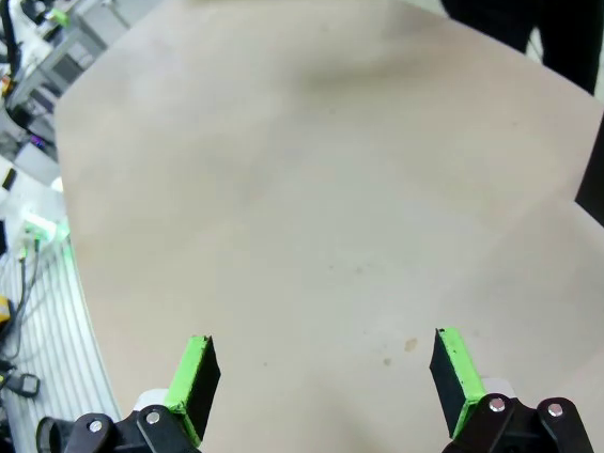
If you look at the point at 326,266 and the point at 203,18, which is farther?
the point at 203,18

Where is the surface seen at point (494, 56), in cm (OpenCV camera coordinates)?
(21.7, -19.6, 37.6)

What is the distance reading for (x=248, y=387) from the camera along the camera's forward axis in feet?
1.057

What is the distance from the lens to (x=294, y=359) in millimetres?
317

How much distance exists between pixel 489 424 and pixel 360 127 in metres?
0.357

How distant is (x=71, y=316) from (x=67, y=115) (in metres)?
0.452

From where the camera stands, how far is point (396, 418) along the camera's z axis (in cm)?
26.3

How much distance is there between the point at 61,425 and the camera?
0.466 meters

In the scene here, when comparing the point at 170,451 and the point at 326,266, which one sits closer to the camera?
the point at 170,451

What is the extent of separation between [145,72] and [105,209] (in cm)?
31.5

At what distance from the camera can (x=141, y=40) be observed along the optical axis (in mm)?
773

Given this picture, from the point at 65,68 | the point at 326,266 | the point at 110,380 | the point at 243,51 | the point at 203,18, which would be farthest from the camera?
the point at 65,68

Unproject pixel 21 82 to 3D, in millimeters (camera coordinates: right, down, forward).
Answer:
(-1553, -820, 1660)

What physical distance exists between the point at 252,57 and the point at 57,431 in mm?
651

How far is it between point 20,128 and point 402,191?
99.65 inches

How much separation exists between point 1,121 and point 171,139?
87.37 inches

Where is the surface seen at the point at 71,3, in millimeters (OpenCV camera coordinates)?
(-1171, -1151, 1500)

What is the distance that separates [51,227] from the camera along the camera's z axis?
2.565ft

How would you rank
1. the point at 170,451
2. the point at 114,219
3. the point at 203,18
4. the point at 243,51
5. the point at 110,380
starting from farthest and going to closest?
the point at 203,18
the point at 243,51
the point at 114,219
the point at 110,380
the point at 170,451

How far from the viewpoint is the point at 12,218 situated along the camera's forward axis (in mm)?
724

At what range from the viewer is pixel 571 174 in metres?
0.288

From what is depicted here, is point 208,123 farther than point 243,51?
No

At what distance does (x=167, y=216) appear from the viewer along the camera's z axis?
1.506 ft
